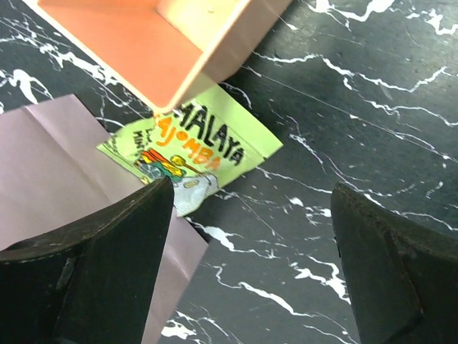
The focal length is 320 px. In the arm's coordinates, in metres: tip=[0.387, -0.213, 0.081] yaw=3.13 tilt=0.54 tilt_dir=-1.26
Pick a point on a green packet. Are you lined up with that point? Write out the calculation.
Green packet: pixel (209, 142)
Spot straight below the gripper: (267, 151)
Gap right in the image ≈ -0.036 m
Gap up in the image ≈ 0.004 m
Image right, in the arm's axes = (cos(yaw), sin(yaw)) = (cos(3.13), sin(3.13)) = (-1.000, 0.012)
Image up, in the arm's axes = (-sin(yaw), cos(yaw)) = (-0.012, -1.000)
Move = gap right * image right + gap up * image up = -0.036 * (-1.000, 0.012) + 0.004 * (-0.012, -1.000) = (0.036, -0.004) m
New position = tip + move = (0.387, -0.213) + (0.036, -0.004) = (0.423, -0.217) m
Length of the move = sqrt(0.036^2 + (-0.004)^2) = 0.036 m
Lined up (within 0.02 m)? 0.036 >= 0.02, so no
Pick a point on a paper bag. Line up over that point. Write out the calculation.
Paper bag: pixel (57, 180)
Spot straight below the gripper: (267, 151)
Gap right in the image ≈ -0.112 m
Gap up in the image ≈ -0.009 m
Image right, in the arm's axes = (cos(yaw), sin(yaw)) = (cos(3.13), sin(3.13)) = (-1.000, 0.012)
Image up, in the arm's axes = (-sin(yaw), cos(yaw)) = (-0.012, -1.000)
Move = gap right * image right + gap up * image up = -0.112 * (-1.000, 0.012) + (-0.009) * (-0.012, -1.000) = (0.112, 0.008) m
New position = tip + move = (0.387, -0.213) + (0.112, 0.008) = (0.499, -0.205) m
Length of the move = sqrt(0.112^2 + 0.008^2) = 0.112 m
Already lined up (within 0.02 m)? 0.112 >= 0.02, so no
